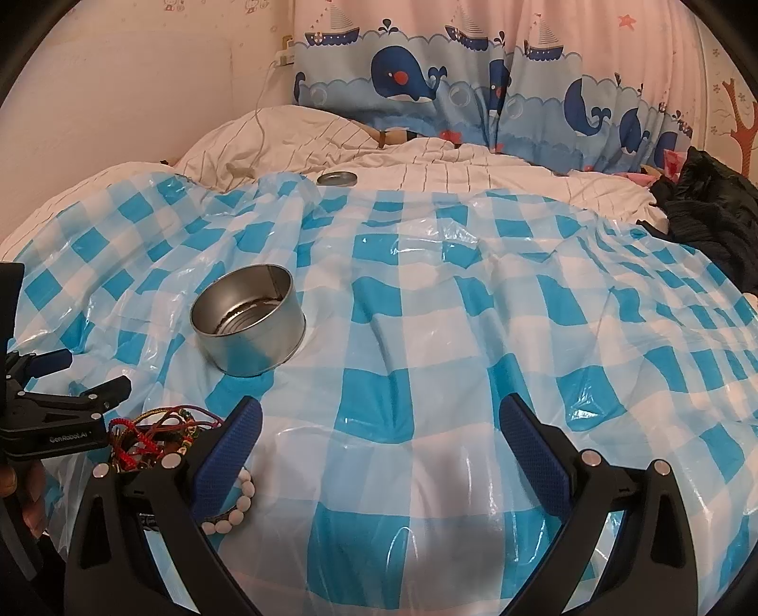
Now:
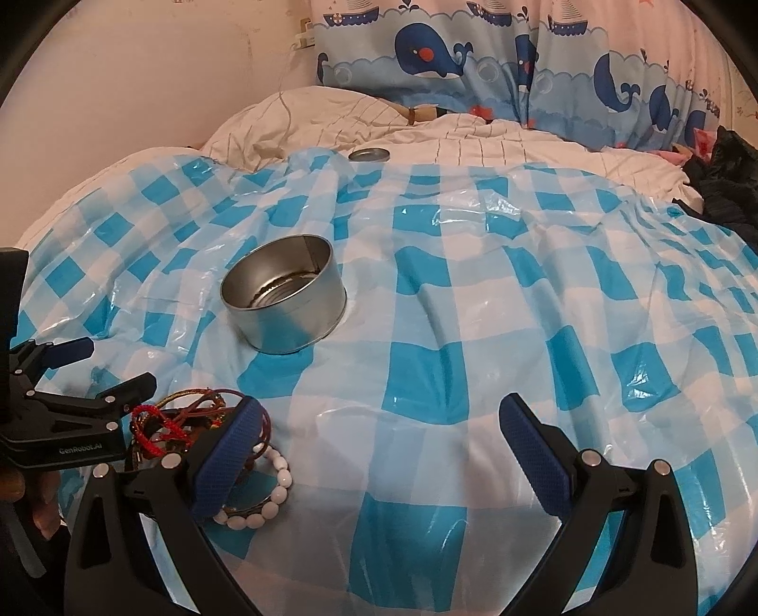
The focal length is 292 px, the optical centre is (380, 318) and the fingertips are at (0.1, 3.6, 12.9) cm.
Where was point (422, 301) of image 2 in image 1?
[375, 330]
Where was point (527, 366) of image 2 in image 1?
[467, 391]
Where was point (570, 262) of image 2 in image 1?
[519, 292]
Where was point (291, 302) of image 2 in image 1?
[255, 330]
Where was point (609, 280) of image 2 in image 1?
[558, 307]
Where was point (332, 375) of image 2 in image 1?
[290, 397]
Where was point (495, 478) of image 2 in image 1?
[436, 491]
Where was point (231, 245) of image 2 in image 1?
[201, 269]
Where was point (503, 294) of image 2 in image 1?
[450, 324]
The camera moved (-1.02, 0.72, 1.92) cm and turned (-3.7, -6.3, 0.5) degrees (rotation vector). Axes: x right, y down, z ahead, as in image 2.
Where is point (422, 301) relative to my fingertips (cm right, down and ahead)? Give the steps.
Match in image 1: (375, 330)
Lens distortion: small
With the camera's turn undone = (375, 330) rotated by (3.7, 6.3, -0.5) degrees = (407, 311)
Shift in x = 407 - 422 = -15 px
Pixels from centre = 407 - 380 = 27 px
Depth = (focal length * move right - pixels from centre * move ahead) / shift = (292 * (-1.02) - 27 * 1.92) / (-15) = (-297.84 - 51.84) / (-15) = -349.68 / (-15) = 23.3 cm
Right of the camera = (x - centre x) * depth / focal length = (422 - 380) * 23.3 / 292 = 3.4 cm
Down from the camera = (y - centre y) * depth / focal length = (301 - 318) * 23.3 / 292 = -1.4 cm
From the fingertips = (right, down, depth) - fingertips = (3.4, -1.4, 23.3) - (0.1, 3.6, 12.9) = (3.3, -5.0, 10.4) cm
Is that point where the fingertips would close? no
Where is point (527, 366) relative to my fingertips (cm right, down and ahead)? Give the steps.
Match in image 1: (467, 391)
Lens distortion: too large to triangulate
Depth by eye ≈ 16.0 cm
Right of the camera ≈ 8.9 cm
Down from the camera ≈ 2.9 cm
From the fingertips = (right, down, depth) - fingertips = (8.9, 2.9, 16.0) - (0.1, 3.6, 12.9) = (8.8, -0.7, 3.1) cm
Is that point where the fingertips would close? no
